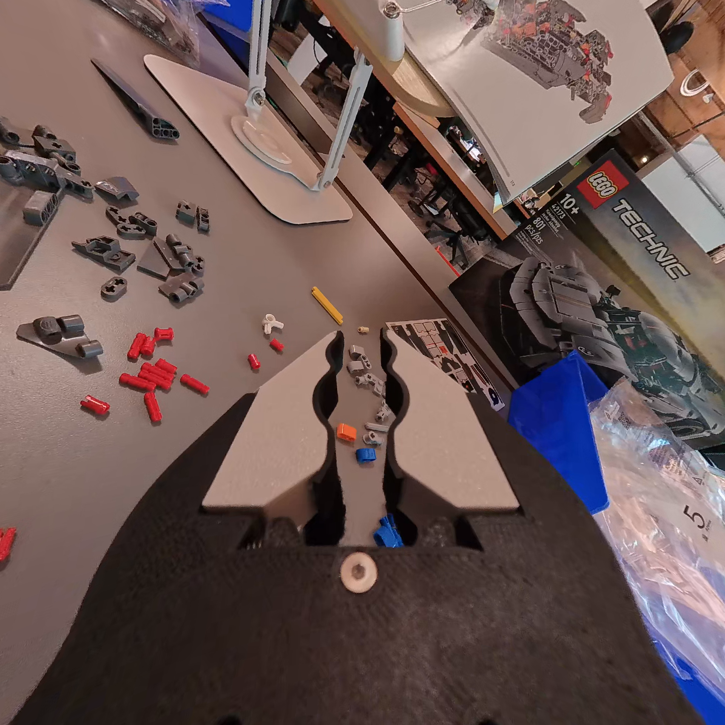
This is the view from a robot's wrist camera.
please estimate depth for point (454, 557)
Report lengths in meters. Looks like 0.051 m.
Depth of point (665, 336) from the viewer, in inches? That's 15.2 in.
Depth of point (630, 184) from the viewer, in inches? Close to 14.6 in.
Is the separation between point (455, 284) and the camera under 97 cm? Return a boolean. True
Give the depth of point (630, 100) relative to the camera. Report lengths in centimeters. It's roughly 25.5 cm from the lens.
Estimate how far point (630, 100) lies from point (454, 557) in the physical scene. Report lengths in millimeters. Best guess: 386 mm.
